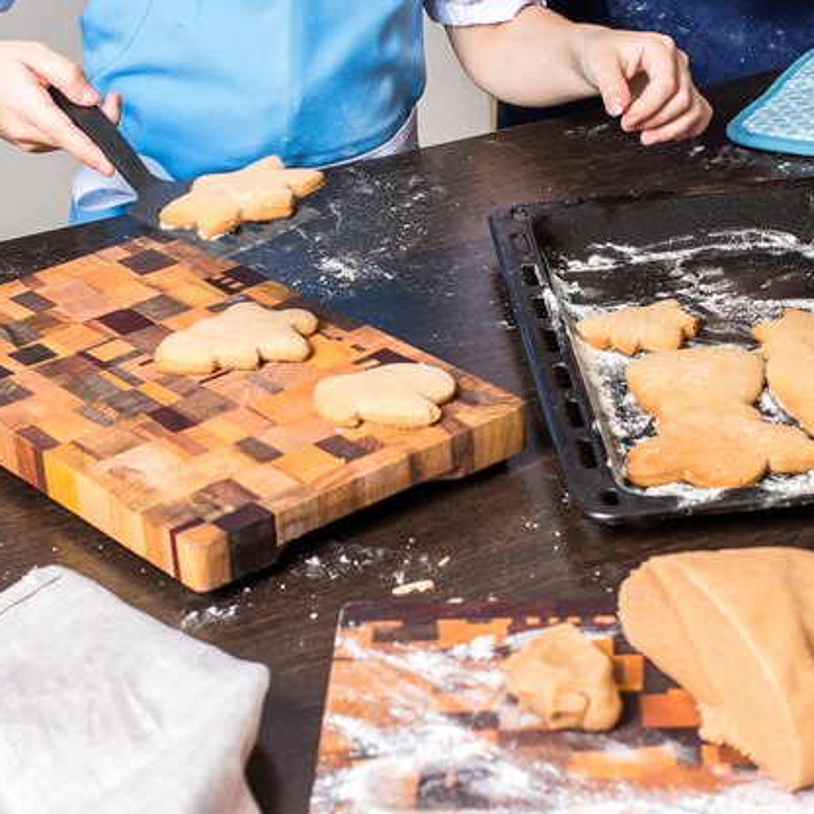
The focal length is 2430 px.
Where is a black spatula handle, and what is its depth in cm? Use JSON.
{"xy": [106, 139], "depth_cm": 142.5}
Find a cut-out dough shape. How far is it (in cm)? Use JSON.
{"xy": [721, 447], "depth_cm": 120.4}
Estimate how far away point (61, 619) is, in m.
1.059
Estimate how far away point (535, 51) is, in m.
1.684
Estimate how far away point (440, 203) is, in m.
1.510
